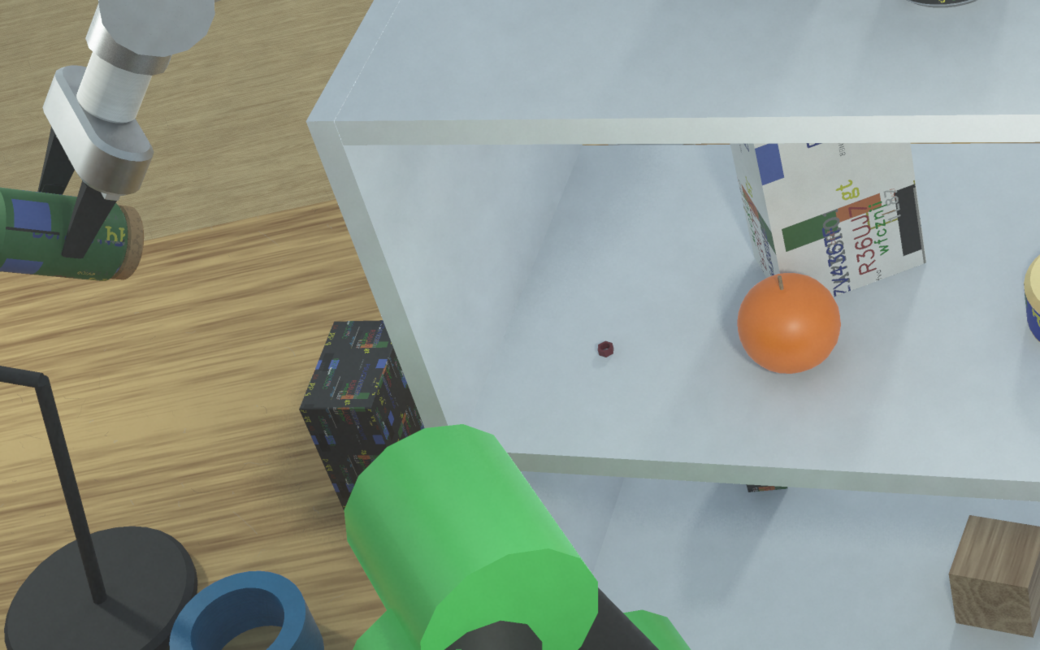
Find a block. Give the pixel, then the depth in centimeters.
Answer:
(997, 576), 138.0 centimeters

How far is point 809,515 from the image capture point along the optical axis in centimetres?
153.2

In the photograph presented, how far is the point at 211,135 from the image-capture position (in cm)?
356.0

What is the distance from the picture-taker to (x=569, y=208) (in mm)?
1440

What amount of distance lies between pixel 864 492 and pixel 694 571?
14.5 cm

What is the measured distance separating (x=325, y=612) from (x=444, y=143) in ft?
2.003

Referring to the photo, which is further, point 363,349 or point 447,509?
point 363,349

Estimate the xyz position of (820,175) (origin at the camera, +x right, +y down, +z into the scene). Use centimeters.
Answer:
(18.6, -9.3, 124.1)

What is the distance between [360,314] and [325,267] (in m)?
0.088

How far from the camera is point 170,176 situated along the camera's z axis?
3.497 meters

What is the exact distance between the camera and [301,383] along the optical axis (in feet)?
5.938

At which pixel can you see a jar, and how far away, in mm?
(45,235), 1647 mm

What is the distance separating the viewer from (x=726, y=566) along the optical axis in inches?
59.64

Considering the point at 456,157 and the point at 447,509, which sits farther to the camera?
the point at 456,157

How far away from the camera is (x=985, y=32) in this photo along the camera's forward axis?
1031mm

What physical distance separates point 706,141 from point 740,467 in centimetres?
25.6

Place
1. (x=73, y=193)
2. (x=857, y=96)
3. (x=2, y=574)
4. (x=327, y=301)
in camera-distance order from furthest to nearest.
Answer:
1. (x=73, y=193)
2. (x=327, y=301)
3. (x=2, y=574)
4. (x=857, y=96)

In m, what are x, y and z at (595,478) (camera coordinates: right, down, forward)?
(0.058, 0.118, 1.540)

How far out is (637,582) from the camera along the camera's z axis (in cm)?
152.4
